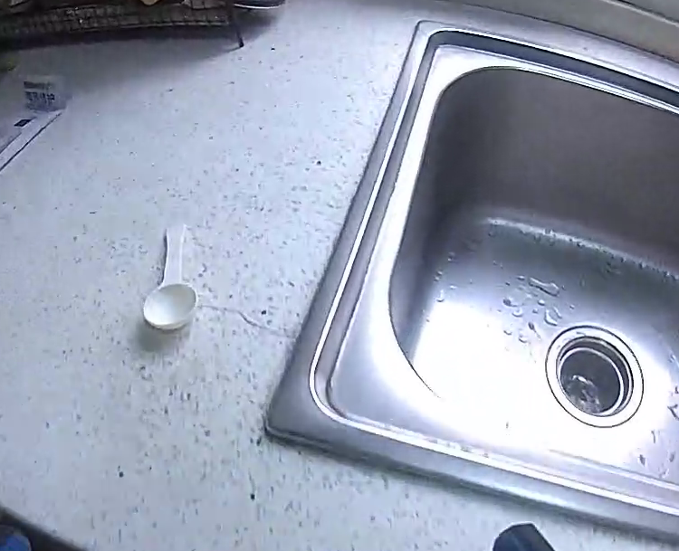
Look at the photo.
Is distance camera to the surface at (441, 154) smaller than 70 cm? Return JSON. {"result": true}
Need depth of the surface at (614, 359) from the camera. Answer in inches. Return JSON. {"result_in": 19}
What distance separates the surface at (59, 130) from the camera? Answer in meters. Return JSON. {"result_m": 0.42}
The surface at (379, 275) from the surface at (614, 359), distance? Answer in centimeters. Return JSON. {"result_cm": 32}
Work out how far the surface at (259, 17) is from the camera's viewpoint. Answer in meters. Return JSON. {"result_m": 0.51}
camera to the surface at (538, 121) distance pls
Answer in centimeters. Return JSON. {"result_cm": 48}
